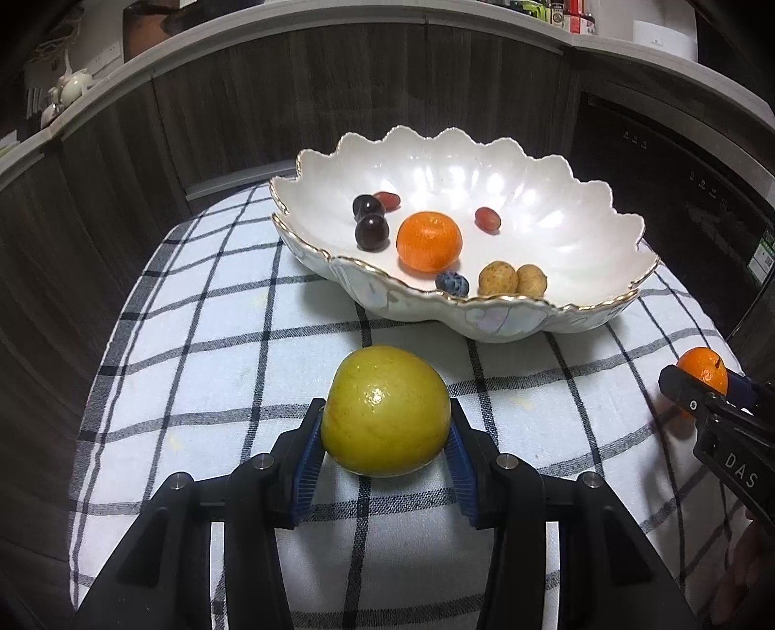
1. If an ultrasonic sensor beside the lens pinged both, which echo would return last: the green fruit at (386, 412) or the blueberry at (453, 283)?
the blueberry
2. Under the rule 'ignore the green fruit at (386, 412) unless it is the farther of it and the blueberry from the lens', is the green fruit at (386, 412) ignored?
yes
